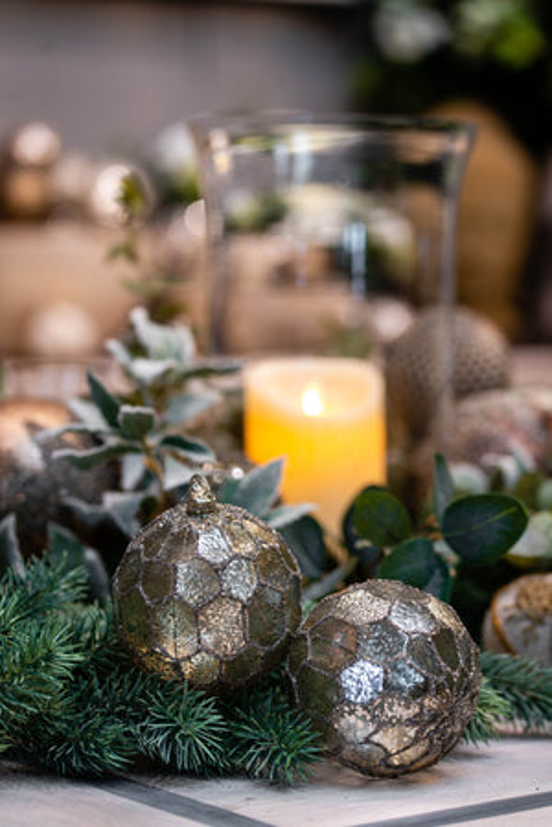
Looking at the smaller honeycomb bauble located at (207, 594), how wide is it? Reply in plain English.
=> A gripper closing on the smaller honeycomb bauble located at (207, 594) needs an opening of about 82 mm.
For a two-finger grasp, how wide is the eucalyptus sprig located at (437, 539)? Reply in plain English.
=> The estimated width of the eucalyptus sprig located at (437, 539) is 76 mm.
How wide must the gripper open to fit around the lit candle? Reply in plain English.
=> The lit candle has a width of 80 mm.
I want to know how far the eucalyptus sprig located at (437, 539) is from the lit candle located at (317, 429). Reply in plain English.
=> Measured in 3D, the distance from the eucalyptus sprig located at (437, 539) to the lit candle located at (317, 429) is 178 mm.
Need to know how long the glass vase rim is before moving on. Reply in plain English.
=> The estimated length of the glass vase rim is 156 mm.
